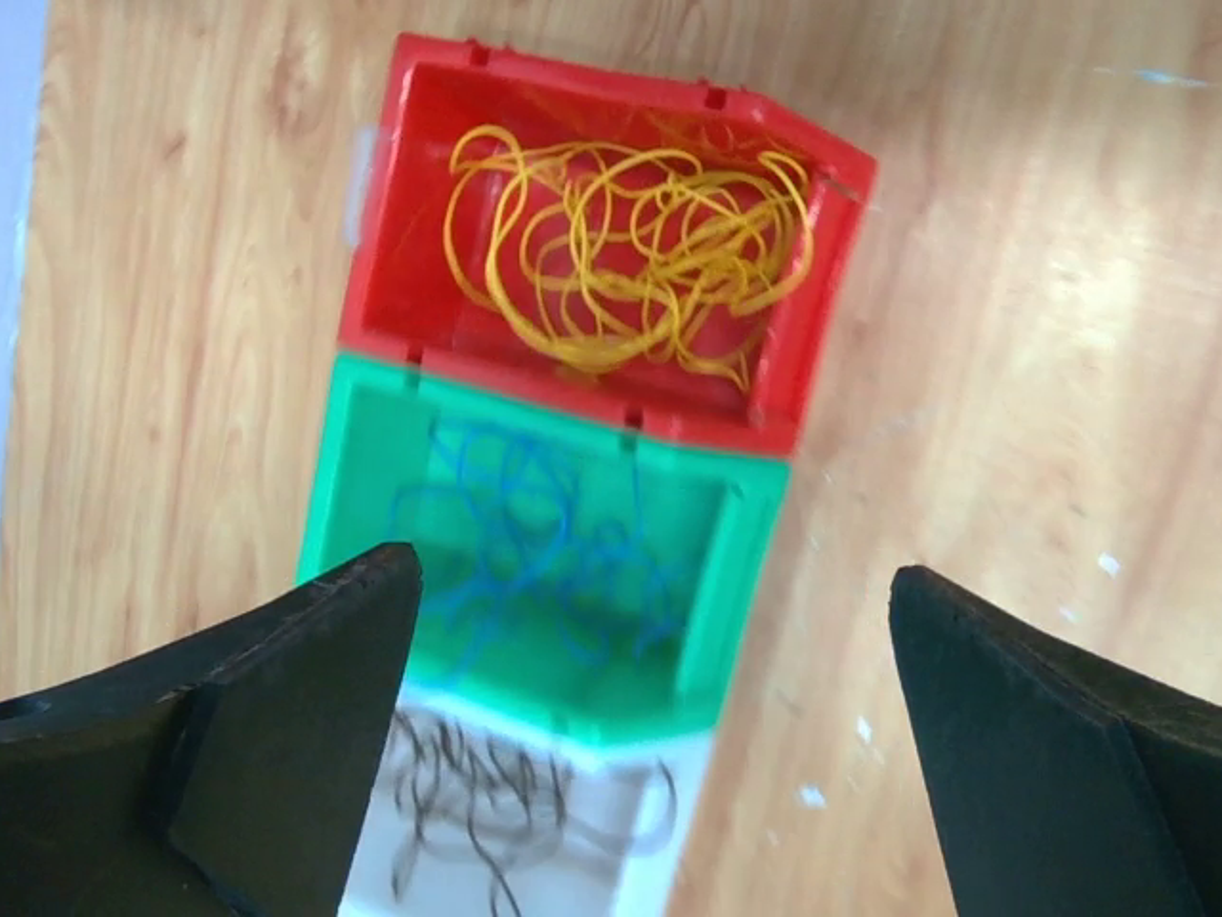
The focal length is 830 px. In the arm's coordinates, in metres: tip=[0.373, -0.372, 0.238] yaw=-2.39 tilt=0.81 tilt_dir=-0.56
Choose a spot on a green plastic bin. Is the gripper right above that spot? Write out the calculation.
Green plastic bin: pixel (590, 658)
Going straight down, the gripper lands at: (778, 473)
Error right in the image ≈ -0.078 m
Error up in the image ≈ -0.085 m
Image right, in the arm's axes = (cos(yaw), sin(yaw)) = (cos(-2.39), sin(-2.39)) = (-0.731, -0.683)
Image up, in the arm's axes = (-sin(yaw), cos(yaw)) = (0.683, -0.731)
Move = error right × image right + error up × image up = -0.078 × (-0.731, -0.683) + (-0.085) × (0.683, -0.731) = (-0.001, 0.115) m
Goal = tip + move = (0.373, -0.372) + (-0.001, 0.115) = (0.372, -0.257) m
Distance to move = √((-0.001)² + 0.115²) = 0.115 m
Lined up (within 0.02 m)? 0.115 ≥ 0.02, so no
